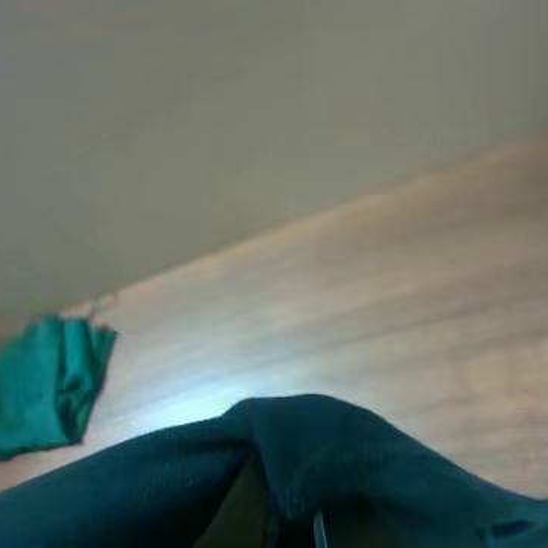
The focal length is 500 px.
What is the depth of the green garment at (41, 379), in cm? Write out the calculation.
Physical span ≈ 23.7 cm
Edge pixels: (13, 456), (64, 320)
Span in the image = √((64 − 13)² + (456 − 320)²) = 145 px
Distance = focal length × physical span ÷ span in the image = 500 × 23.7 ÷ 145 = 81.7 cm
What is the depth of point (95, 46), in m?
0.50
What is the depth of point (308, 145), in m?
0.64
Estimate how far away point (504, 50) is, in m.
0.55
